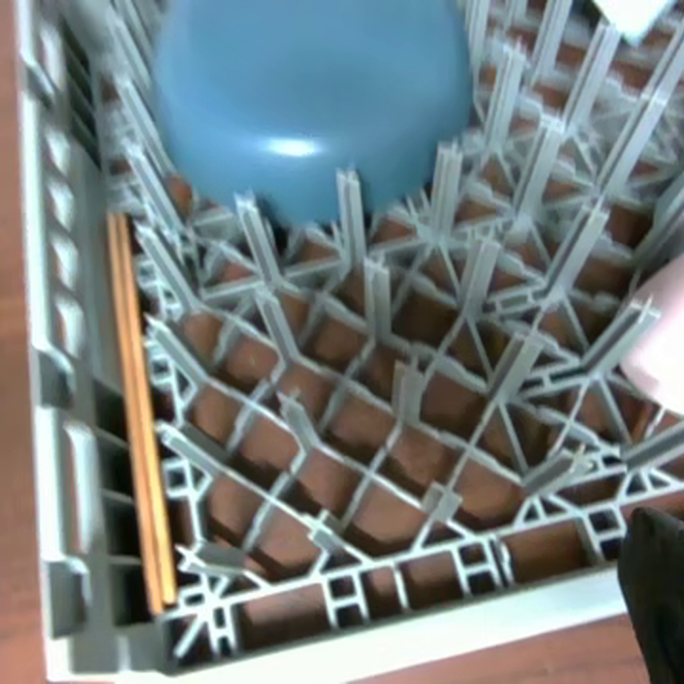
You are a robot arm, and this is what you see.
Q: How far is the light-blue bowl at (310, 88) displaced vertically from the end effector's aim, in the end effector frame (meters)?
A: up by 0.057 metres
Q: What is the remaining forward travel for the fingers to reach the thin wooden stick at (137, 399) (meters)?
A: about 0.232 metres
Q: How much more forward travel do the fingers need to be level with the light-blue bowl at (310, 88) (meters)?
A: about 0.281 metres
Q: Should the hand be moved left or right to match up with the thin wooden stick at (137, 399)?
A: left
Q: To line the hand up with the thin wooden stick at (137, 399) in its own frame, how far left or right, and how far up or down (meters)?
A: left by 0.098 metres, down by 0.105 metres
